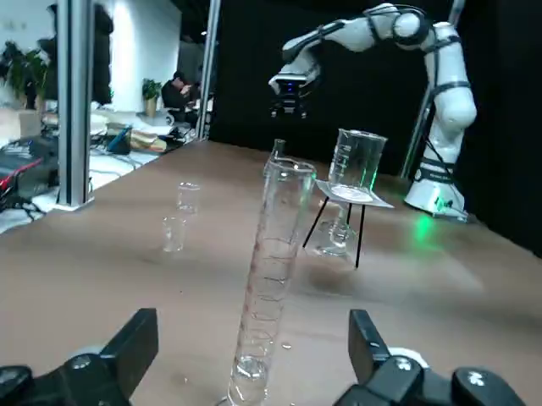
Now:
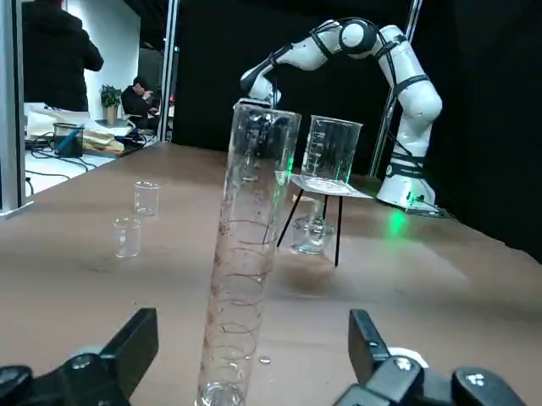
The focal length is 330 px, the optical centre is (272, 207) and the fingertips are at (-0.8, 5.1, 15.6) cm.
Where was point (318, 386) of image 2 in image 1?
[332, 372]
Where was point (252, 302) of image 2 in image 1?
[277, 298]
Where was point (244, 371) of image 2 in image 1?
[268, 350]
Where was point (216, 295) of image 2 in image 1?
[251, 292]
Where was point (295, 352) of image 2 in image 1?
[313, 341]
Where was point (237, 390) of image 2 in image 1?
[263, 363]
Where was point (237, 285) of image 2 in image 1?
[266, 286]
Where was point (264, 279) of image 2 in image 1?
[286, 282]
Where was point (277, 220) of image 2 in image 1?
[300, 232]
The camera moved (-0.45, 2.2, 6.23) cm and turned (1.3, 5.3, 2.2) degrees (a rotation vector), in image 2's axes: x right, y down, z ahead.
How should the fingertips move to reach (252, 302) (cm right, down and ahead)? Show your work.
In image 1: (277, 298)
Lens distortion: small
Without the rotation = (277, 298) rotated by (-1.3, -5.3, -2.2) degrees = (250, 307)
Shift in y = 307 - 302 = 5 px, too small to triangulate
Estimated depth ≈ 17.3 cm
Right of the camera = (x - centre x) × depth / focal length = (252 - 272) × 17.3 / 330 = -1.0 cm
Down from the camera = (y - centre y) × depth / focal length = (302 - 207) × 17.3 / 330 = 5.0 cm
From the fingertips = (right, down, depth) - fingertips = (-1.0, 5.0, 17.3) - (-0.8, 5.1, 15.6) = (-0.2, -0.1, 1.7) cm
Between the fingers? no
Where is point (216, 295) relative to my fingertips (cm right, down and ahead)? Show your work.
In image 1: (251, 292)
Lens distortion: small
Without the rotation = (251, 292) rotated by (-1.3, -5.3, -2.2) degrees = (223, 302)
Shift in x = 223 - 216 = 7 px, too small to triangulate
Estimated depth ≈ 17.3 cm
Right of the camera = (x - centre x) × depth / focal length = (216 - 272) × 17.3 / 330 = -2.9 cm
Down from the camera = (y - centre y) × depth / focal length = (295 - 207) × 17.3 / 330 = 4.6 cm
From the fingertips = (right, down, depth) - fingertips = (-2.9, 4.6, 17.3) - (-0.8, 5.1, 15.6) = (-2.1, -0.5, 1.7) cm
Between the fingers? no
